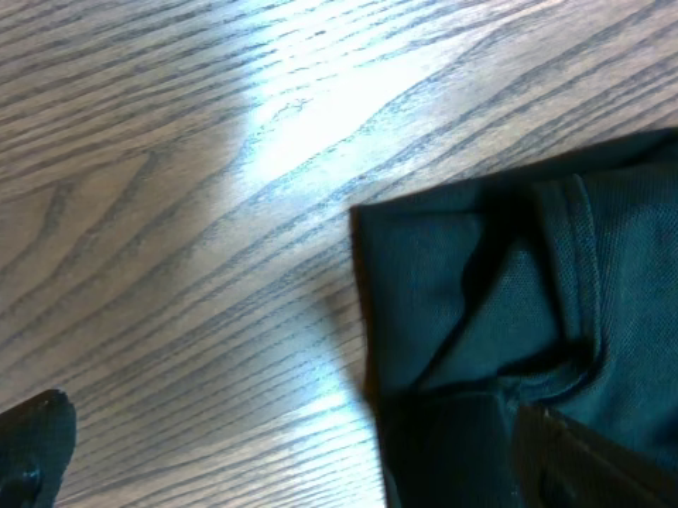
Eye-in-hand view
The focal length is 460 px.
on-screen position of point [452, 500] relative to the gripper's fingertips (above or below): below
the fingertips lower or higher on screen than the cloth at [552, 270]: lower
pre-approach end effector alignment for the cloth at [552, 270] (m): right 0.079; up 0.007
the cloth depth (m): 0.139
